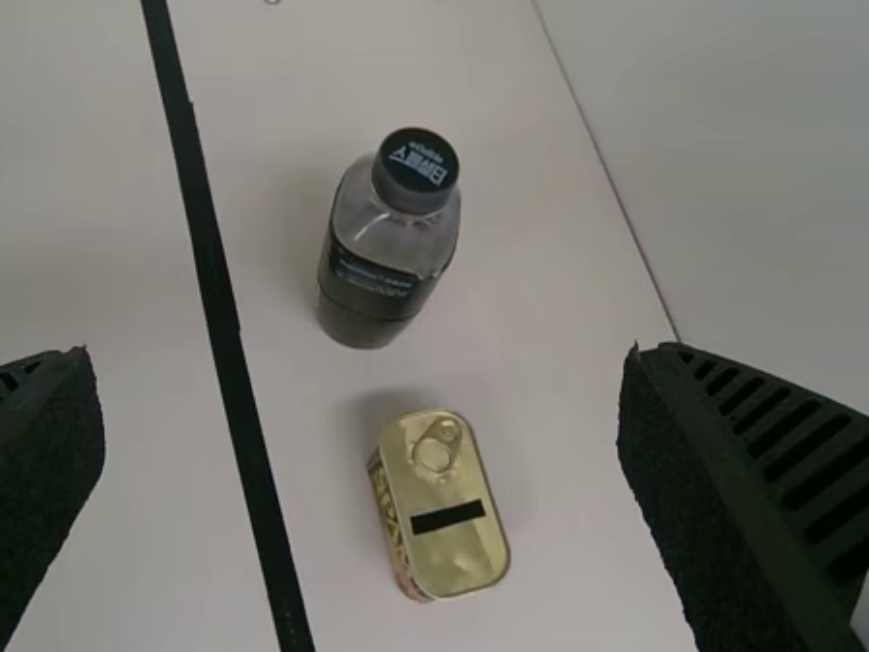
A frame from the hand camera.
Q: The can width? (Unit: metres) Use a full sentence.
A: The can measures 0.06 m across.
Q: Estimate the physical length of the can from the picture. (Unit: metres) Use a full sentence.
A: Tip to tip, the can measures about 0.10 m.
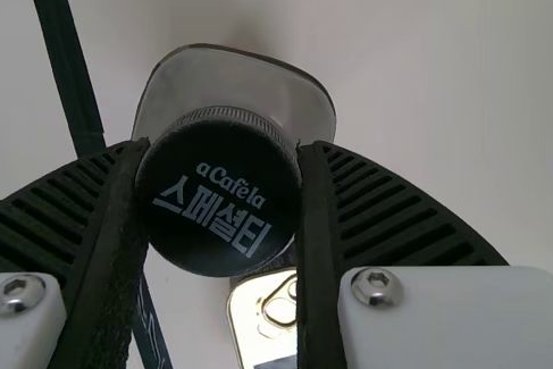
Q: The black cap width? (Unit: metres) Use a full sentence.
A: The black cap measures 0.04 m across.
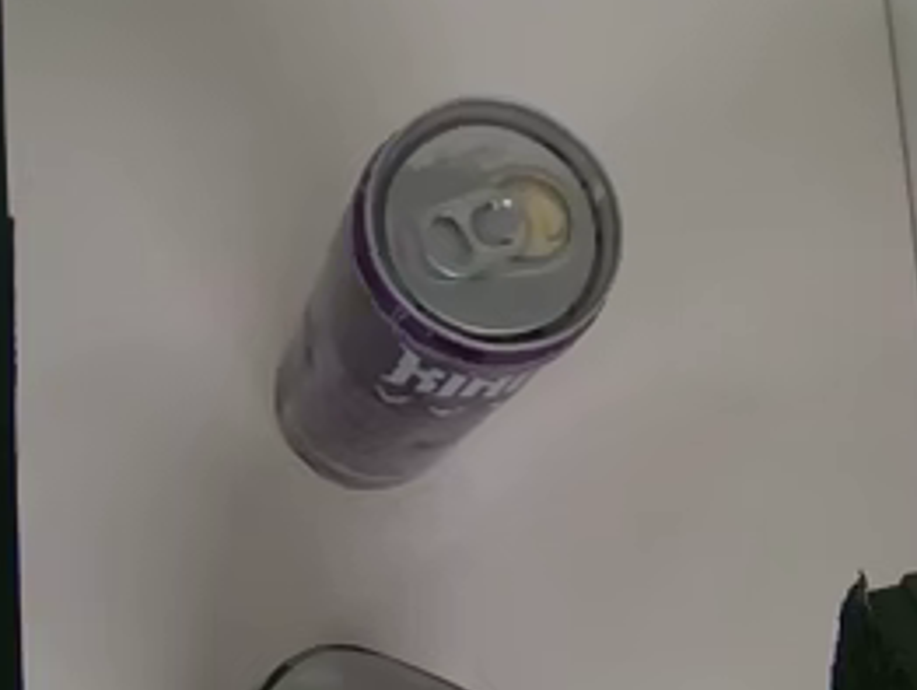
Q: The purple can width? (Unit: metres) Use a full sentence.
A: The purple can measures 0.05 m across.
